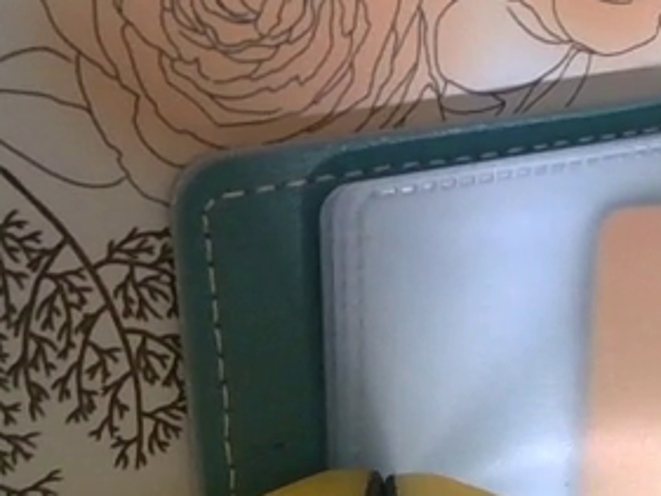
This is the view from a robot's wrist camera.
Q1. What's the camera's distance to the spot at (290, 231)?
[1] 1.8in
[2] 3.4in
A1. [2]

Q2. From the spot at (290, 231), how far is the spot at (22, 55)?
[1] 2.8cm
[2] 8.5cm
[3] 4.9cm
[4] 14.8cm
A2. [1]

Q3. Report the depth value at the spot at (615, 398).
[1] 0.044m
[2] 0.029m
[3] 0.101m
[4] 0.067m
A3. [3]

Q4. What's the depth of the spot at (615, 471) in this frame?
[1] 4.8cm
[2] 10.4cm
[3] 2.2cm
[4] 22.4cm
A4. [2]

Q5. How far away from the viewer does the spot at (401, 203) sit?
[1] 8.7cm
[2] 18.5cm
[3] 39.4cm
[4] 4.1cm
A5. [1]

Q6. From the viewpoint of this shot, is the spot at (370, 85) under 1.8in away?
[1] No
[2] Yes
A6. [1]

